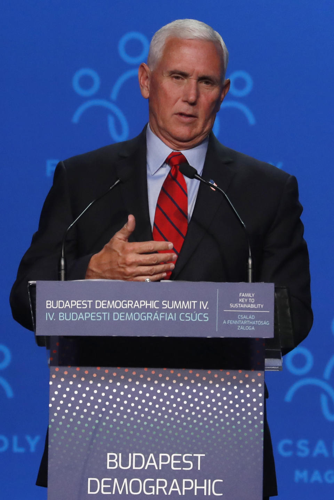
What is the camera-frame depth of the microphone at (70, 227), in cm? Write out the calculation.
Opposite edges: (117, 179), (59, 280)
True size parallel to the image plane ≈ 21.2 cm
Apparent size = √((117 - 59)² + (280 - 179)²) = 116 px
Focal length ≈ 3950 px
Distance = focal length · true size / apparent size = 3950 · 21.2 / 116 = 721.9 cm
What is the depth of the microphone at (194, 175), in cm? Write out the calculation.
Opposite edges: (180, 164), (252, 280)
True size parallel to the image plane ≈ 24.9 cm
Apparent size = √((252 - 180)² + (280 - 164)²) = 137 px
Distance = focal length · true size / apparent size = 3950 · 24.9 / 137 = 717.9 cm
